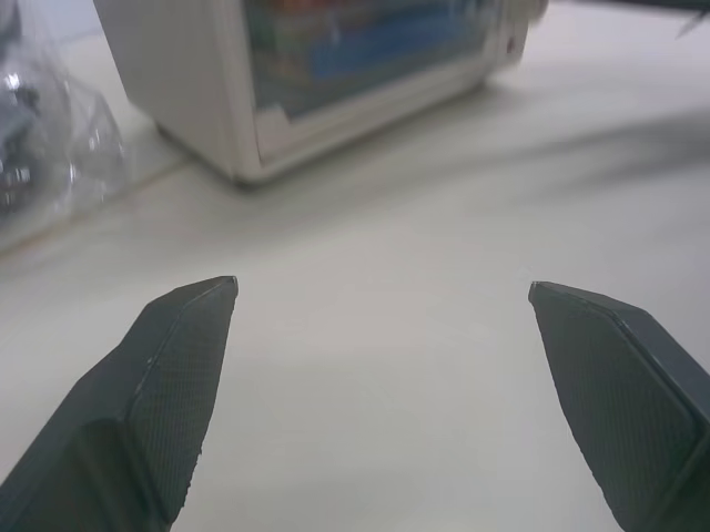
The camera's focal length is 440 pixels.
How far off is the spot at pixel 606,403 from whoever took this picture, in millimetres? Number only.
72
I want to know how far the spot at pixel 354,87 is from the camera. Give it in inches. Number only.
12
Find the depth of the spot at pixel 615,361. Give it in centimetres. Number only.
7
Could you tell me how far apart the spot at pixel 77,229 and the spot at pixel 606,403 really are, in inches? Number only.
12
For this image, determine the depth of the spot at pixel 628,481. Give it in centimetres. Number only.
7
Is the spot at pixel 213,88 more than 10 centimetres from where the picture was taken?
yes
